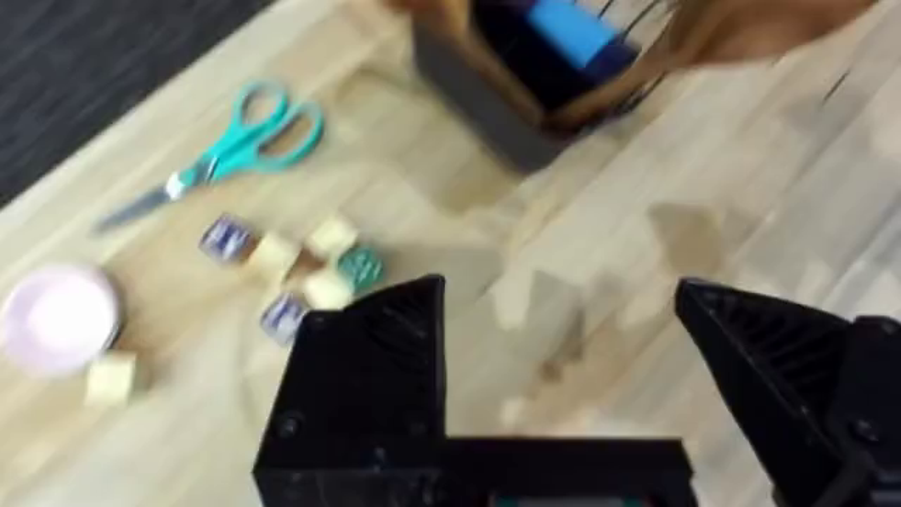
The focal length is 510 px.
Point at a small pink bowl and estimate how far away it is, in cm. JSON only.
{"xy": [61, 314], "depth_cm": 40.2}
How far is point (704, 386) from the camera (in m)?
0.441
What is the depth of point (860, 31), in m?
0.521
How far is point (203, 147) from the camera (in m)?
0.440
